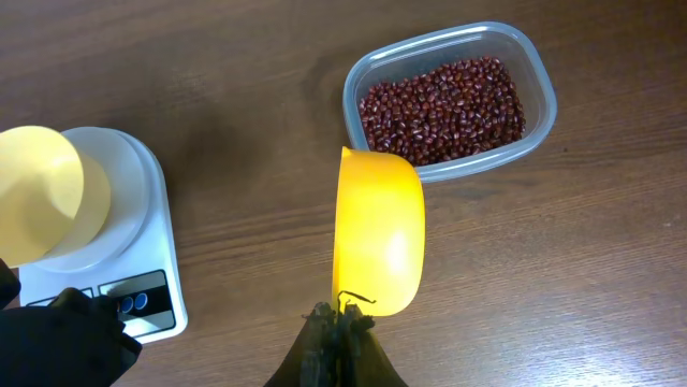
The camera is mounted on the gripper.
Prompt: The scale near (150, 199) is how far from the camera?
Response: 336mm

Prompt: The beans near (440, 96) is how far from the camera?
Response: 309mm

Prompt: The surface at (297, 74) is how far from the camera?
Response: 378mm

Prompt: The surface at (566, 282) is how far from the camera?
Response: 306mm

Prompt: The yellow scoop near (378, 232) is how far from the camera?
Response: 99mm

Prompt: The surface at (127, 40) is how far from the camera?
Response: 412mm

